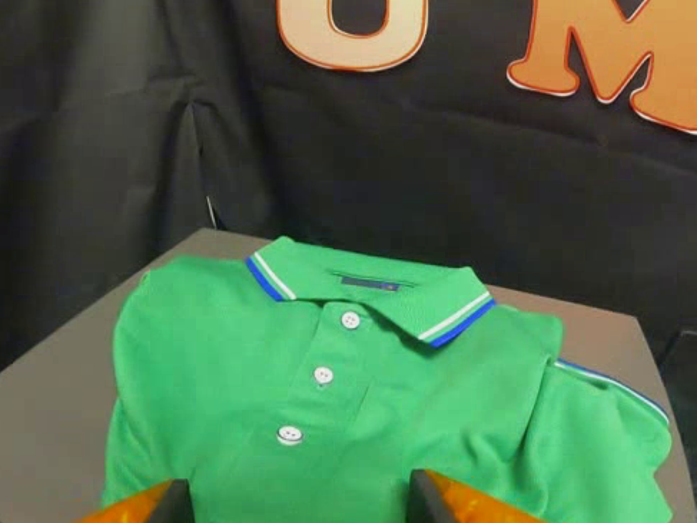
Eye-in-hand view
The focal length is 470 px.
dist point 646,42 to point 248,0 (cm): 74
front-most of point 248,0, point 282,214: point 248,0
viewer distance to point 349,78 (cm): 82
